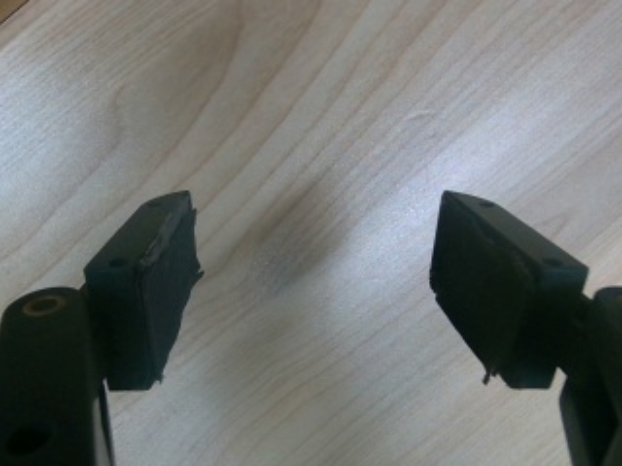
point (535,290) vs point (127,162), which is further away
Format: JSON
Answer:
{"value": "point (127,162)"}
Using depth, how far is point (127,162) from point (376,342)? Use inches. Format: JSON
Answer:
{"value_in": 4.2}
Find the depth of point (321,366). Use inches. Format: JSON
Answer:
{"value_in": 6.0}
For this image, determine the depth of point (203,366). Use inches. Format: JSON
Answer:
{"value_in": 5.7}
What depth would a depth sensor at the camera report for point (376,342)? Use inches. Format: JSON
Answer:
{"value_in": 6.1}
